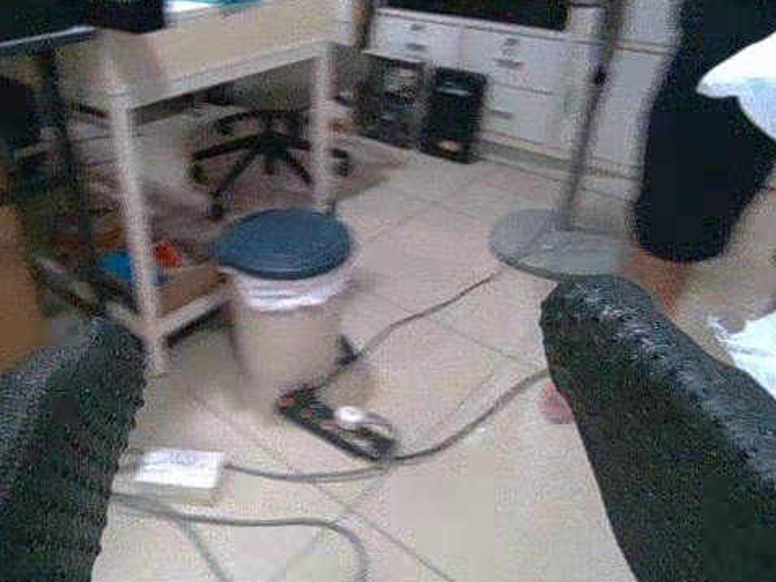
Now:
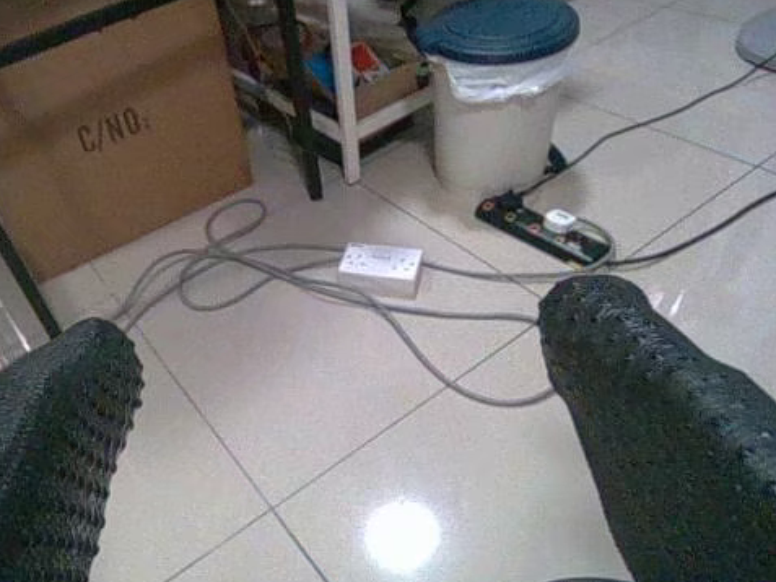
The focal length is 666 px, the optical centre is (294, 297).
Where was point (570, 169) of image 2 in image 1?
[360, 360]
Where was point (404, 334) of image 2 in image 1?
[202, 547]
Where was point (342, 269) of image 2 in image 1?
[140, 477]
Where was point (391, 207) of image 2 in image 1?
[194, 402]
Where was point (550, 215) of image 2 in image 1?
[341, 412]
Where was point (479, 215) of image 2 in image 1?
[278, 410]
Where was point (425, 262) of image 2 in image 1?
[225, 464]
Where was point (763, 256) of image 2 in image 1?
[520, 444]
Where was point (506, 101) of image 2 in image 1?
[293, 310]
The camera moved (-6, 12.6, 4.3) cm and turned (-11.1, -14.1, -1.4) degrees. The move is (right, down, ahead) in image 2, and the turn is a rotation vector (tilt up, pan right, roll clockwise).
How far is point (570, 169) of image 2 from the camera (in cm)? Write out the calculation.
Match in image 1: (360, 360)
Lens distortion: small
With the camera's turn undone = (360, 360) rotated by (11.1, 14.1, 1.4) degrees = (534, 234)
Shift in y = 234 - 169 = 65 px
Pixels from centre = 234 - 297 = -63 px
Depth = (focal length * move down - pixels from centre * move ahead) / shift = (666 * 12.6 - (-63) * 4.3) / 65 = (8391.6 - (-270.9)) / 65 = 8662.5 / 65 = 133.3 cm
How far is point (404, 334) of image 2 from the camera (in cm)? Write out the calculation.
Match in image 1: (202, 547)
Lens distortion: small
With the camera's turn undone = (202, 547) rotated by (11.1, 14.1, 1.4) degrees = (364, 407)
Shift in y = 407 - 334 = 73 px
Pixels from centre = 407 - 297 = 110 px
Depth = (focal length * move down - pixels from centre * move ahead) / shift = (666 * 12.6 - 110 * 4.3) / 73 = (8391.6 - 473) / 73 = 7918.6 / 73 = 108.5 cm
